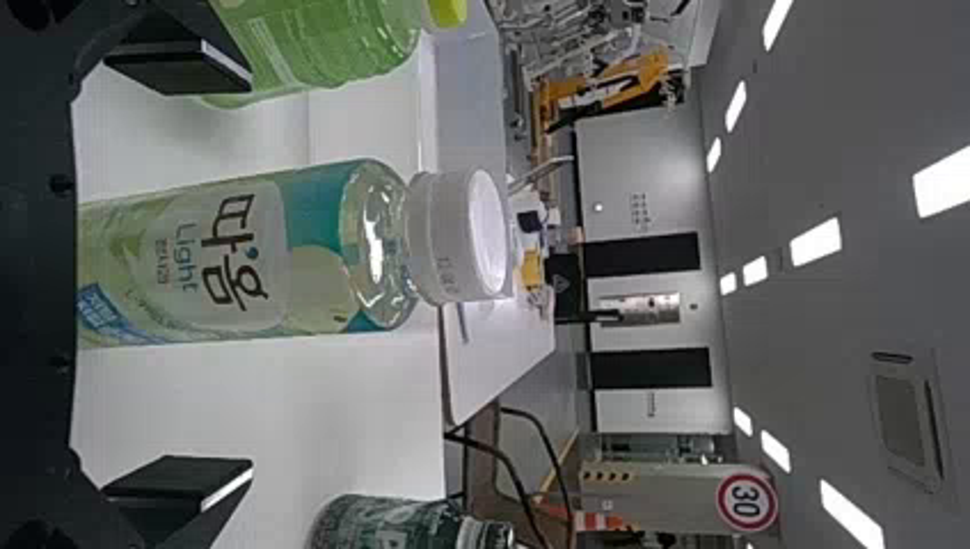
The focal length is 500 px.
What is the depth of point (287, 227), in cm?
13.5
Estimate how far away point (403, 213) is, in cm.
15.0
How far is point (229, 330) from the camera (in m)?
0.15
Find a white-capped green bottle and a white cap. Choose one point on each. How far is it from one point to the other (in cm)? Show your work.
White-capped green bottle: pixel (300, 252), depth: about 13.5 cm
White cap: pixel (456, 211), depth: about 14.7 cm
Offset across the image: about 4.3 cm
Depth offset = 14.7 - 13.5 = 1.2 cm
Total distance = sqrt(offset across the image^2 + depth offset^2) = sqrt(4.3^2 + 1.2^2) = 4.5 cm
